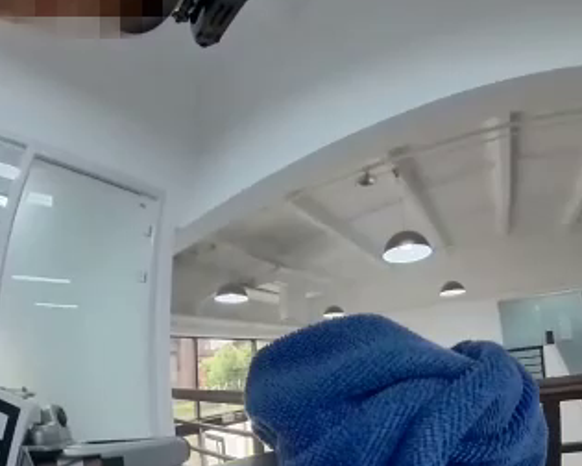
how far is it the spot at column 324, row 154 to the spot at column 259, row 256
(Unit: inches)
165.9 in

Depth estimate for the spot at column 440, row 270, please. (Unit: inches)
239.4 in

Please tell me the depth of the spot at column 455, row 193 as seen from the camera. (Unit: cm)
442.9 cm

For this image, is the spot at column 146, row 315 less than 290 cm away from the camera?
yes

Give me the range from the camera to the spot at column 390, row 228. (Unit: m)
5.371 m

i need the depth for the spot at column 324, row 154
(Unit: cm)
152.0 cm

